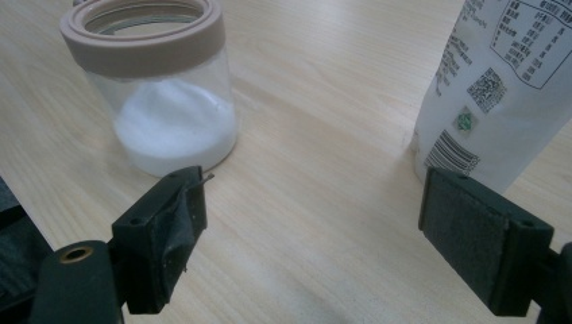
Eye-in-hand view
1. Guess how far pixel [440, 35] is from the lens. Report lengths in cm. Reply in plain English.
The z-distance from the camera to pixel [440, 35] is 35.4 centimeters.
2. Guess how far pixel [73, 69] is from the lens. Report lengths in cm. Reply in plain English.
The z-distance from the camera to pixel [73, 69] is 28.4 centimeters.
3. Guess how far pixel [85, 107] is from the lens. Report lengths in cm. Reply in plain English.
The z-distance from the camera to pixel [85, 107] is 24.6 centimeters.
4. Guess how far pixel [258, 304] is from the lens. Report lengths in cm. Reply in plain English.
The z-distance from the camera to pixel [258, 304] is 14.2 centimeters.
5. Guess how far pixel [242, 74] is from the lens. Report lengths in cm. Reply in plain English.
The z-distance from the camera to pixel [242, 74] is 28.4 centimeters.
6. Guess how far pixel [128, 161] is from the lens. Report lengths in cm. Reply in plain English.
The z-distance from the camera to pixel [128, 161] is 20.5 centimeters.
